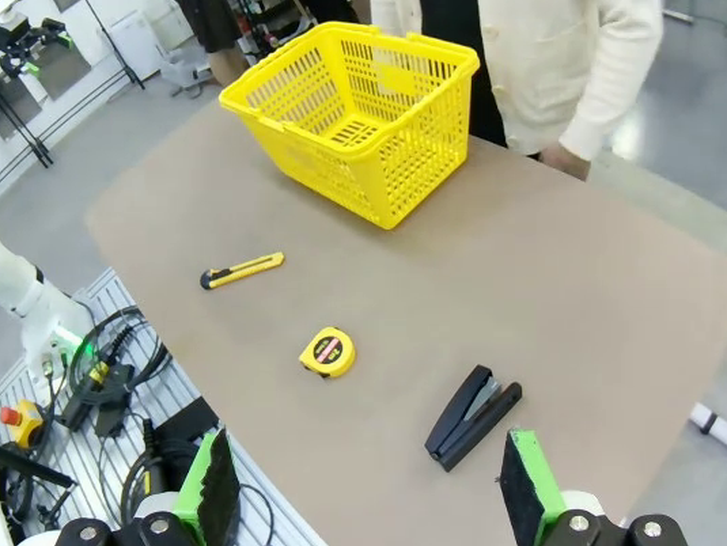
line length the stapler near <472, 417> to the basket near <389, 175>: 31.6 centimetres.
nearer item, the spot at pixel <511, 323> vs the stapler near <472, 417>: The stapler near <472, 417>.
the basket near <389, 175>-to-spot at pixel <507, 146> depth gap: 24.3 centimetres.
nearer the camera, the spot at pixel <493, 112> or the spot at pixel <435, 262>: The spot at pixel <435, 262>.
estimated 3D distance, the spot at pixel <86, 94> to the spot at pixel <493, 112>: 433.2 centimetres.
